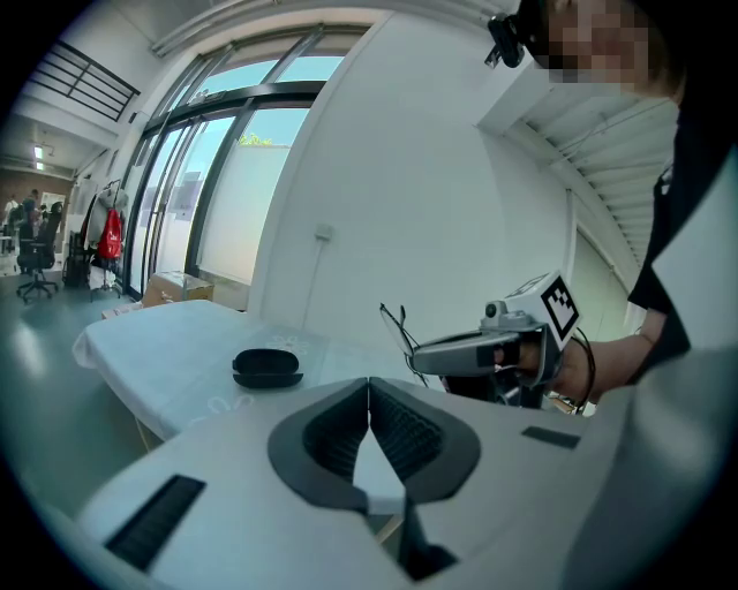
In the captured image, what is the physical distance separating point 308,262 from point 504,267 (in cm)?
123.8

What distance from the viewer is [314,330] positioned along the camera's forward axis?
100.2cm

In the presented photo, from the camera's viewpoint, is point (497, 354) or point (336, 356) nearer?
point (497, 354)

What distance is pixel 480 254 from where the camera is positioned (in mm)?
961

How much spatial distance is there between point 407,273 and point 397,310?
0.22 meters

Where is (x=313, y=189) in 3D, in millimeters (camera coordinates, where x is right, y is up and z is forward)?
(-331, 620, 915)

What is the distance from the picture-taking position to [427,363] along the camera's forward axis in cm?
15.0

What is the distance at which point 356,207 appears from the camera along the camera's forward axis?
0.93 metres

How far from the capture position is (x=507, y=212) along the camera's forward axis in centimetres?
93.9

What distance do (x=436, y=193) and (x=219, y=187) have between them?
1875mm

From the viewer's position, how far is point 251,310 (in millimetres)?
976

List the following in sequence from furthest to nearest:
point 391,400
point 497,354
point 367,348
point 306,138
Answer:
point 306,138
point 367,348
point 497,354
point 391,400

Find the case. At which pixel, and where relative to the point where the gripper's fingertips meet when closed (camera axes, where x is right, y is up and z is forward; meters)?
(266,367), offset (-0.279, -0.141, 0.295)

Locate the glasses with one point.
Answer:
[397,327]

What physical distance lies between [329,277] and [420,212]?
64.7 cm

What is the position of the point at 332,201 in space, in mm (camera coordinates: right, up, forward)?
(-210, 538, 926)

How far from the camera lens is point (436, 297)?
98.3 centimetres

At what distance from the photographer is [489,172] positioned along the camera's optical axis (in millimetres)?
912
